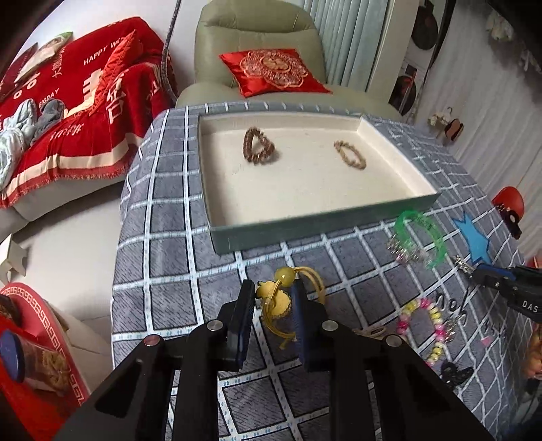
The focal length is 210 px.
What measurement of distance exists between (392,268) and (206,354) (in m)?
0.180

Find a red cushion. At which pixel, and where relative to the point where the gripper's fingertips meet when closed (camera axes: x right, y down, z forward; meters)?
(271, 71), offset (-0.009, -0.709, 0.563)

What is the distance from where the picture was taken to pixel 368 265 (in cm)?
17.4

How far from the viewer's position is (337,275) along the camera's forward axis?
0.541ft

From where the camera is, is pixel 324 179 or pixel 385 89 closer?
pixel 324 179

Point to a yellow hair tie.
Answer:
[281, 299]

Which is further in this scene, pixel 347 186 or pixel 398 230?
pixel 347 186

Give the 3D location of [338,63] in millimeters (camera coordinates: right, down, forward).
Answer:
(404, -1054, 946)

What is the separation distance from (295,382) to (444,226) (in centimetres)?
27.7

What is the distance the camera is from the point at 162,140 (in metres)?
0.250

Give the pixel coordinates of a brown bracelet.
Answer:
(350, 155)

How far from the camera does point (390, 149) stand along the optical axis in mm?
285

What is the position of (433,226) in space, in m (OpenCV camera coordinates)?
(0.199, -0.007, 0.205)

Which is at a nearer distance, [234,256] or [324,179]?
[234,256]

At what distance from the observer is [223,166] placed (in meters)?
0.226

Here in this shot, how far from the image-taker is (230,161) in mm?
233

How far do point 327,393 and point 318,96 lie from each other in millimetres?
922

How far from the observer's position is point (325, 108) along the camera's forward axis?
0.408 m

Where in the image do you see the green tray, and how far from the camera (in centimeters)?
(325, 224), 17.4 centimeters

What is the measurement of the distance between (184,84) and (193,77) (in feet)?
0.256

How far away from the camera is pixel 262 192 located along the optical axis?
0.679 feet

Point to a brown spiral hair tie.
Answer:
[258, 147]
